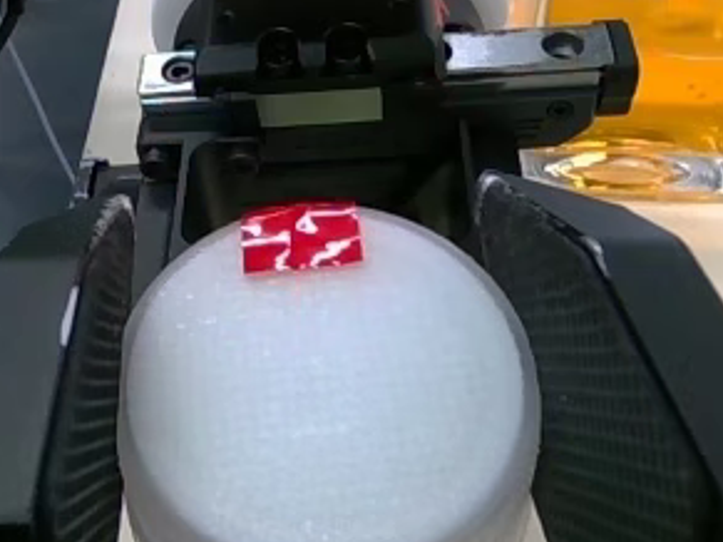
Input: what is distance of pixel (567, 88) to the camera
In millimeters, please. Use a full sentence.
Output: The camera is separated from pixel (567, 88) by 144 millimeters.
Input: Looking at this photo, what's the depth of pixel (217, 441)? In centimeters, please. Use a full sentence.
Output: Pixel (217, 441) is at a depth of 8.0 centimeters.
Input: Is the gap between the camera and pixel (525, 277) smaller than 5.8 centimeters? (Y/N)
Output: N
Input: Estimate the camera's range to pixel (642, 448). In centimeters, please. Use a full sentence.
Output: The distance from the camera to pixel (642, 448) is 7.3 centimeters.
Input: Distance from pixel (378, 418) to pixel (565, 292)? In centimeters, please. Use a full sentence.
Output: The actual distance between pixel (565, 292) and pixel (378, 418) is close to 1.9 centimeters.
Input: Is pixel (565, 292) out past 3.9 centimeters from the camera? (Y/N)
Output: Y
